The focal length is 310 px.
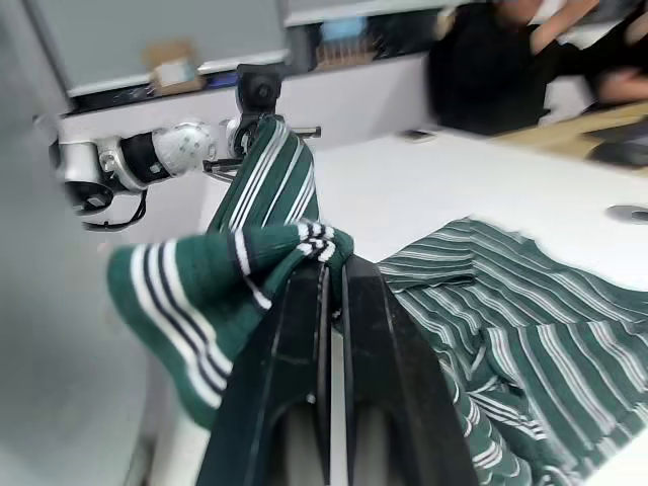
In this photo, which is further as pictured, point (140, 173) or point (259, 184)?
point (140, 173)

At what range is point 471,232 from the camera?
405 mm

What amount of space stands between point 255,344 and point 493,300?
11.49 inches

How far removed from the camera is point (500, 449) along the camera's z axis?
0.187 meters

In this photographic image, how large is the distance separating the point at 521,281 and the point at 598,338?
3.29 inches

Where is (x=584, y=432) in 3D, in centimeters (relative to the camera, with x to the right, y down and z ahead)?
(16.0, 11.0, 18.9)

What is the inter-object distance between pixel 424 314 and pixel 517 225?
208mm

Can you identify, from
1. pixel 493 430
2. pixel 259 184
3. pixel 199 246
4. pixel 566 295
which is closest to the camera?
pixel 199 246

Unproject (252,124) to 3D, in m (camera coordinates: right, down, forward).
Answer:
(-0.078, -0.138, 0.322)

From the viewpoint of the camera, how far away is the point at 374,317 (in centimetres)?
6.6

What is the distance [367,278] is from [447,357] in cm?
20.4

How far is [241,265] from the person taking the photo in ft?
0.262

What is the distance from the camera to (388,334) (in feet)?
0.205

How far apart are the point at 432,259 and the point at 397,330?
32.5 cm

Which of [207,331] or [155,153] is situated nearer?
[207,331]

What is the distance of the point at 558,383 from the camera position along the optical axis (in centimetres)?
21.7

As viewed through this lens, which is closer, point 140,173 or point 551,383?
point 551,383

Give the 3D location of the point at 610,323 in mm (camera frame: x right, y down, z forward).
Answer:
(229, 55, 247)

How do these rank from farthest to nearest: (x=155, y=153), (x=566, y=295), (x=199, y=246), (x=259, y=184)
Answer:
(x=155, y=153) > (x=566, y=295) > (x=259, y=184) > (x=199, y=246)

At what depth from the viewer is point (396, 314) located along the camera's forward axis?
0.220ft

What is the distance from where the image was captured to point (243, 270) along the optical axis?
0.080 m

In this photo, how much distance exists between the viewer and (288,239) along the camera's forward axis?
84 millimetres

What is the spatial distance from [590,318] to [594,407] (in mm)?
85
